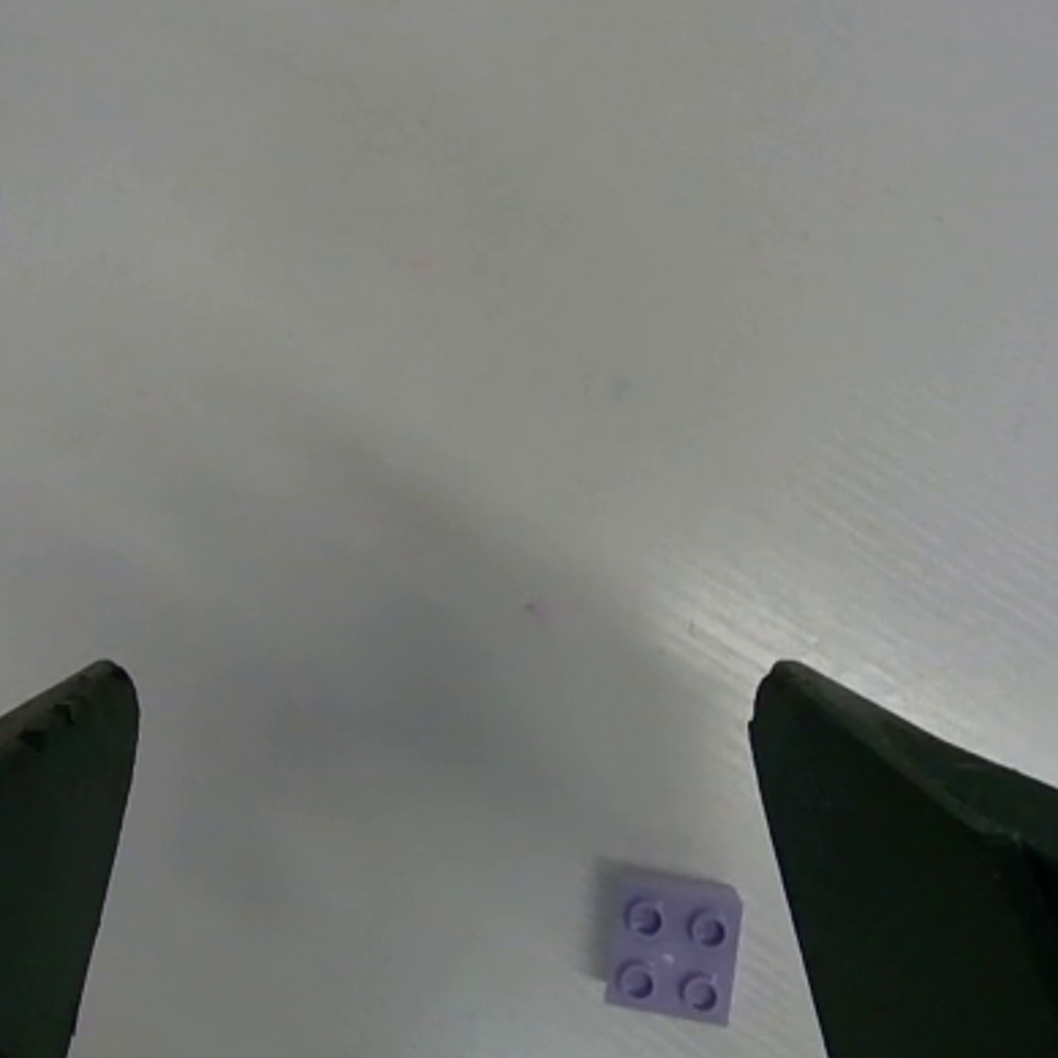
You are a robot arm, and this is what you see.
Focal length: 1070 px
From where this photo was taken, how far away is the purple lego? (in centimetres) -> 28 cm
Before I do anything, I need to know how wide the purple lego is. (in centimetres) -> 3 cm
